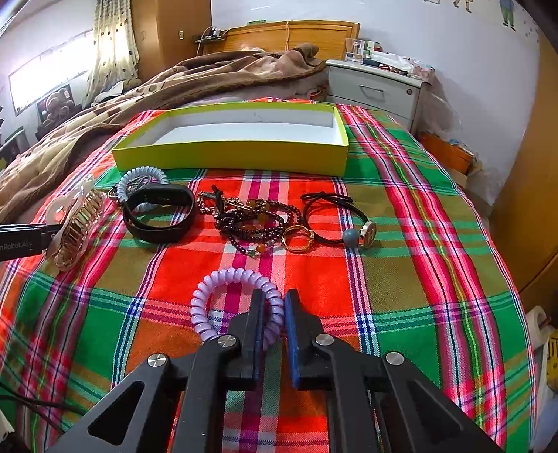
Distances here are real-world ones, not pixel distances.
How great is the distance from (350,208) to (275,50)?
1584 mm

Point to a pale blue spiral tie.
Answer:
(141,176)

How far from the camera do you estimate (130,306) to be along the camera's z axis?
0.114 meters

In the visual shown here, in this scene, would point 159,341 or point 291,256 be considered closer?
point 159,341

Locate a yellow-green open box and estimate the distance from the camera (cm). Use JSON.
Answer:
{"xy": [230, 154], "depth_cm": 21.0}

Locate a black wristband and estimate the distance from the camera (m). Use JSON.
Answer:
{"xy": [160, 217], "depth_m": 0.176}

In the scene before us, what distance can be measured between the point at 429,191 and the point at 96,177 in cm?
41.7

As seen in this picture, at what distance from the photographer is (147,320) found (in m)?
0.109

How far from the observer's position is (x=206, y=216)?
0.177m

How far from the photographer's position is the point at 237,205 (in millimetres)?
166

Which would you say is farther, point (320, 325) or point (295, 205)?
point (295, 205)

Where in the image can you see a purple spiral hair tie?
(213, 284)

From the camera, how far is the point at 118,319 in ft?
0.349

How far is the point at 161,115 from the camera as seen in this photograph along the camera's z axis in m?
0.308

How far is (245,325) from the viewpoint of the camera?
0.088 meters

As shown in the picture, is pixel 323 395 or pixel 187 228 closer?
pixel 323 395

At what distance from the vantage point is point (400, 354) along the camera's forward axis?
0.205 ft

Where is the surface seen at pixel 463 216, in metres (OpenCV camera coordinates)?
(0.191, -0.013, 0.179)

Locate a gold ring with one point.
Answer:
(298, 239)

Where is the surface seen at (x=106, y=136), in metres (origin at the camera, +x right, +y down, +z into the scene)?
(-0.447, -0.245, 0.437)

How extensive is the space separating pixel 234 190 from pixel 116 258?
0.117 metres

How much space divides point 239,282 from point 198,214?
0.252 ft
